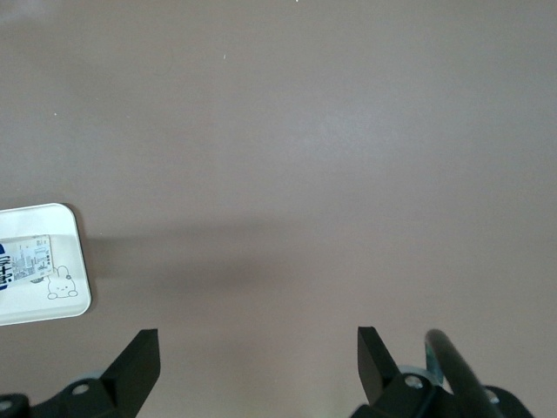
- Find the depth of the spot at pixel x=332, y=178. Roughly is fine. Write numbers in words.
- Twenty-four inches
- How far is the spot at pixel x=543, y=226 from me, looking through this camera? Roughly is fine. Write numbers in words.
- Twenty-four inches
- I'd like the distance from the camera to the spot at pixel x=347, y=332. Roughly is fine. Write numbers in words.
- Twenty-five inches
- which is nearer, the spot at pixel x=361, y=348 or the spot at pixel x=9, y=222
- The spot at pixel x=361, y=348
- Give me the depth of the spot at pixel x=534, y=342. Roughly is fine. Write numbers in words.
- Twenty-five inches
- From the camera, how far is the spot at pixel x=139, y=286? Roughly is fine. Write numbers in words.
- Twenty-five inches
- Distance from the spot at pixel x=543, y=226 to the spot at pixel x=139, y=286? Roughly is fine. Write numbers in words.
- Thirty inches
